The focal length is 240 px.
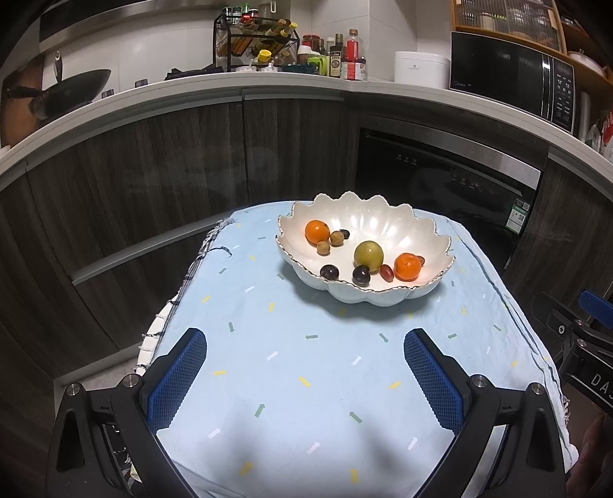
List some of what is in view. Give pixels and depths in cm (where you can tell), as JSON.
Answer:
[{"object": "green-yellow round fruit", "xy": [369, 256], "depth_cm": 35.6}, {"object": "white scalloped bowl", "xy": [418, 226], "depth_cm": 41.9}, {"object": "light blue cloth", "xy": [308, 368], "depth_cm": 24.4}, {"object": "wok", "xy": [73, 89]}, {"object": "spice rack", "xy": [255, 38]}]

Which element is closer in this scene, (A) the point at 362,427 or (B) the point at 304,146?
(A) the point at 362,427

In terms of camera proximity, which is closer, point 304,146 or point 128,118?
point 128,118

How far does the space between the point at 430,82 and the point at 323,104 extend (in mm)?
419

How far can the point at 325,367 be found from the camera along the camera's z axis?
0.806ft

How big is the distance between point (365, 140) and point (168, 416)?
2.733 ft

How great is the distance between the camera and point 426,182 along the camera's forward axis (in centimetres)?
61.9

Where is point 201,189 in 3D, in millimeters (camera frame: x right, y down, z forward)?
(-271, -158, 574)

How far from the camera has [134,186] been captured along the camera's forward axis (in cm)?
45.2

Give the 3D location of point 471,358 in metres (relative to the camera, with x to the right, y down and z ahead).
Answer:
(0.215, 0.139, 0.236)

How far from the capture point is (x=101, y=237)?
43.9cm

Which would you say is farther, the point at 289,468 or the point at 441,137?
the point at 441,137

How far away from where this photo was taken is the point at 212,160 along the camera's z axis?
0.554 m

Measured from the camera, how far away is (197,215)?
23.66 inches

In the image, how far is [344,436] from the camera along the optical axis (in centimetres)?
17.7

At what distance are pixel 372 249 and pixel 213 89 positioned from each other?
19.72 inches

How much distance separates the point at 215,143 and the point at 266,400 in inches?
22.16

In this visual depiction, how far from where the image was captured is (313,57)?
73.9 cm
